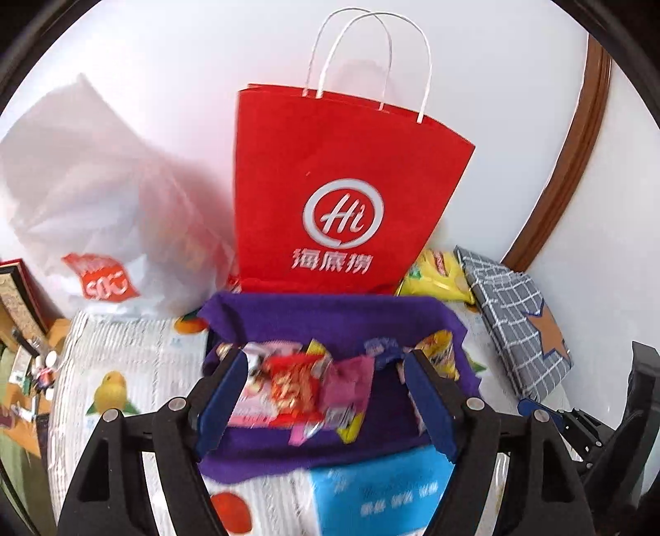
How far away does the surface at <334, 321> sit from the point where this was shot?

34.7 cm.

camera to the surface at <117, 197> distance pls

15.0 cm.

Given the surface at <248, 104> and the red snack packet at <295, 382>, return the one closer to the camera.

The surface at <248, 104>.

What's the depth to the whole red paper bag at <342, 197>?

24.1 cm.

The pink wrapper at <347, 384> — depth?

22.5 cm.

